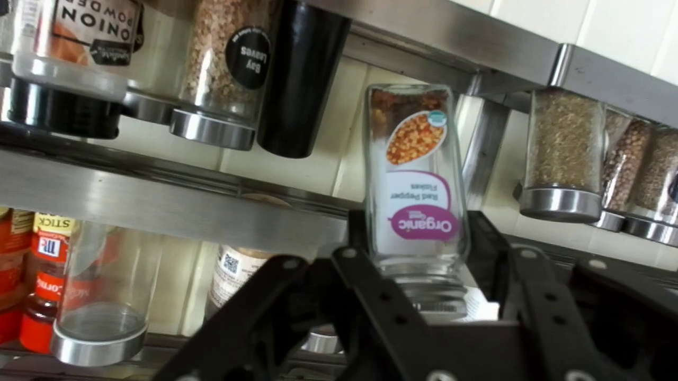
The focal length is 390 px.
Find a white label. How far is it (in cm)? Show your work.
Pixel: (409, 186)
Edge pixels: (389, 193), (448, 191)
Span in pixels = √((448 − 389)² + (193 − 191)²) = 59 px
Actual span ≈ 2.3 cm
Distance from the camera = focal length × actual span / span in pixels = 390 × 2.3 / 59 = 15.2 cm
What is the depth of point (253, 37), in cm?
19.8
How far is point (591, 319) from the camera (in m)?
0.116
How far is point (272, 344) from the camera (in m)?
0.100
